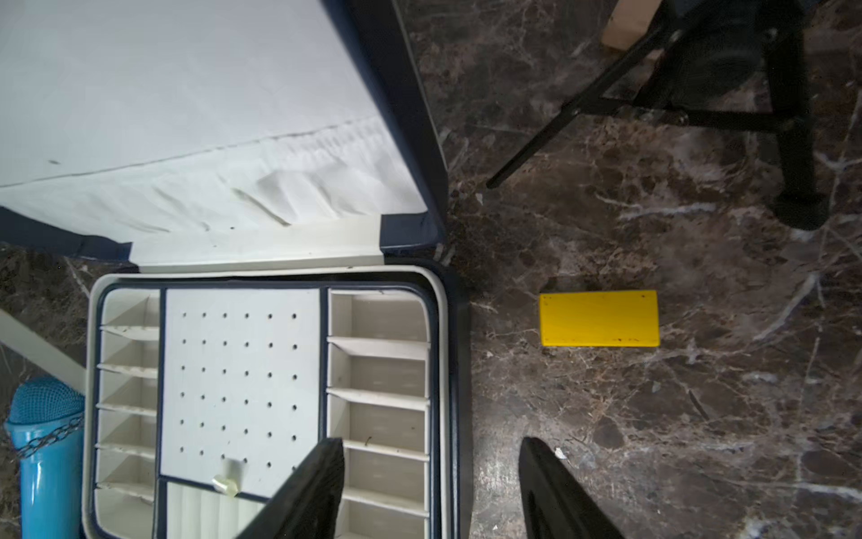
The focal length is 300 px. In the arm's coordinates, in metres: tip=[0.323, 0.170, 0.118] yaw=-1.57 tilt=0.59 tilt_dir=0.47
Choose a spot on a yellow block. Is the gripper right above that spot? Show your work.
Yellow block: at (600, 319)
Spot straight below the gripper: (456, 402)
Error right in the picture ≈ 0.071 m
Error up in the picture ≈ 0.033 m
Picture right, in the arm's axes = (cos(yaw), sin(yaw)) = (cos(-1.57), sin(-1.57)) = (0.001, -1.000)
Picture up, in the arm's axes = (-sin(yaw), cos(yaw)) = (1.000, 0.001)
Move = error right × picture right + error up × picture up = 0.071 × (0.001, -1.000) + 0.033 × (1.000, 0.001) = (0.033, -0.071) m
New position = tip + move = (0.323, 0.170) + (0.033, -0.071) = (0.356, 0.099) m
Length of the move = √(0.033² + (-0.071)²) = 0.078 m
Lined up (within 0.02 m)? 0.078 ≥ 0.02, so no
